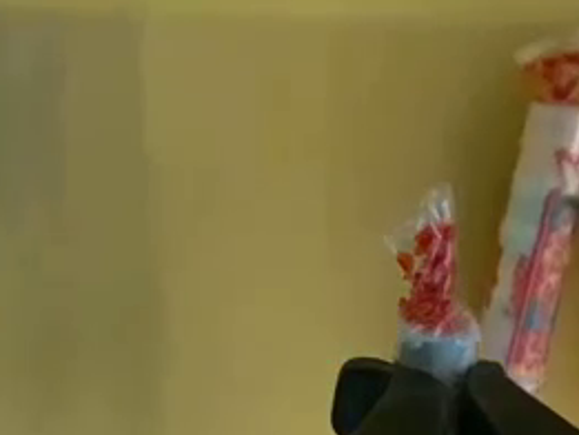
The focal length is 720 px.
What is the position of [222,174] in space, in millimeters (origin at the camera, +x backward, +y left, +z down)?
(-133, 11, -7)

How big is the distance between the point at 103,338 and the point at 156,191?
0.094ft

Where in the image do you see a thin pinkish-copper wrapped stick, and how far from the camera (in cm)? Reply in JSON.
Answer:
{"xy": [429, 302], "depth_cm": 10.6}

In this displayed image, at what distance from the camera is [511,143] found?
137mm

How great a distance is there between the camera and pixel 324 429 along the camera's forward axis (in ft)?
0.47

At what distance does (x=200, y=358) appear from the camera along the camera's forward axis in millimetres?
139

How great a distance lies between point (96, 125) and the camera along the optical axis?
130 millimetres

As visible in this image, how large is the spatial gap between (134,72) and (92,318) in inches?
1.74

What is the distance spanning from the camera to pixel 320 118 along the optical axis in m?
0.13

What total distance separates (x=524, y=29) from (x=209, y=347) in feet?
0.28

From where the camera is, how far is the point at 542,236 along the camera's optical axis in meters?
0.13

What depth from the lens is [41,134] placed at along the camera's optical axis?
0.426 ft

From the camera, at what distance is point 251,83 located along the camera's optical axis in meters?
0.13

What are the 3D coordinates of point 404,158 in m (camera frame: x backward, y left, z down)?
(-0.136, -0.022, -0.011)

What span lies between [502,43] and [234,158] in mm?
54
